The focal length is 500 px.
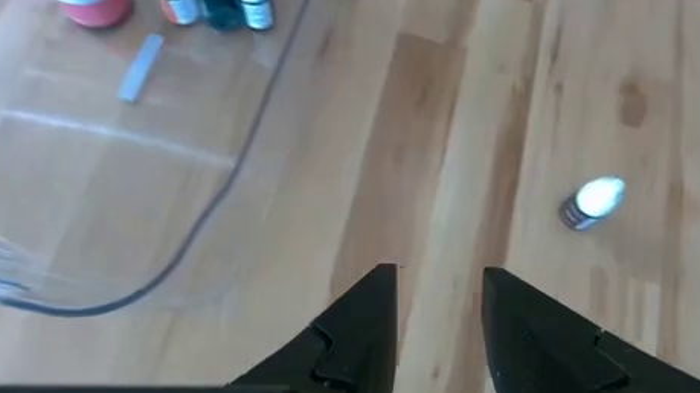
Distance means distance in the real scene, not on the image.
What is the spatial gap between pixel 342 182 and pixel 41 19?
0.20m

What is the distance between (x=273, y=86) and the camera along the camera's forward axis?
0.29 metres

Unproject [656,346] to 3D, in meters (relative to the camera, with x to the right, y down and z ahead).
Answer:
(0.163, 0.080, 0.244)

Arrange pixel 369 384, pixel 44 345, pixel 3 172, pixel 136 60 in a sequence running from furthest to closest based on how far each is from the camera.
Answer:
pixel 136 60 > pixel 3 172 > pixel 44 345 > pixel 369 384

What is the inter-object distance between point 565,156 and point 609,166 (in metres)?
0.03

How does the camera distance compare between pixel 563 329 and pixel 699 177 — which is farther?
pixel 699 177

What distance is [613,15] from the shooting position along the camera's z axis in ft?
1.03

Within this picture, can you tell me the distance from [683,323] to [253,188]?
9.61 inches

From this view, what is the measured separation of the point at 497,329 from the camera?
0.299 feet

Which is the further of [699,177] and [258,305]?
[699,177]

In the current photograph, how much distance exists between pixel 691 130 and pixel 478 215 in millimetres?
153

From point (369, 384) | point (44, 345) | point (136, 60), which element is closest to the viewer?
point (369, 384)

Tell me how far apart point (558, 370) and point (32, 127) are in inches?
11.72

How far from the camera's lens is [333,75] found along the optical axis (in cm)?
29.5

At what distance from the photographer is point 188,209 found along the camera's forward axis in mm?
267

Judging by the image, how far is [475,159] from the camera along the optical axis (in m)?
0.28

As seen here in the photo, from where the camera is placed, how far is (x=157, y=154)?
27.7 cm

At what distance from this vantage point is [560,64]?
300 millimetres

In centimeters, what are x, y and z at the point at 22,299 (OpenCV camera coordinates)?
(-15.6, 4.9, 25.1)

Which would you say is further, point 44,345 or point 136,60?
point 136,60

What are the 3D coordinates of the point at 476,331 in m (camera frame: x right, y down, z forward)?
(0.065, 0.069, 0.247)

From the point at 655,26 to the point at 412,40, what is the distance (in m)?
0.17

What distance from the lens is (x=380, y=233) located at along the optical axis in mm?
264
